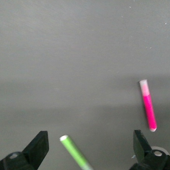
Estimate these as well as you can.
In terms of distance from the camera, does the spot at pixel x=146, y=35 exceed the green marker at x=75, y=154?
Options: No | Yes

No

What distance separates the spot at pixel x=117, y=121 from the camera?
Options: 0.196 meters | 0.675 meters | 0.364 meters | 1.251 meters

0.364 meters

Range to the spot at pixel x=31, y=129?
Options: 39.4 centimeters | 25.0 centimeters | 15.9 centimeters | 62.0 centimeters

39.4 centimeters

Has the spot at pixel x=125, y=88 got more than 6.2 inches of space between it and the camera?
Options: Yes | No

Yes

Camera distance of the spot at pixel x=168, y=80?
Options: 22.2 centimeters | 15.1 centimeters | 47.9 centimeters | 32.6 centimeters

32.6 centimeters

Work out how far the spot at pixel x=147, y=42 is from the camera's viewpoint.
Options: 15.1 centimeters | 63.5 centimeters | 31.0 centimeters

31.0 centimeters

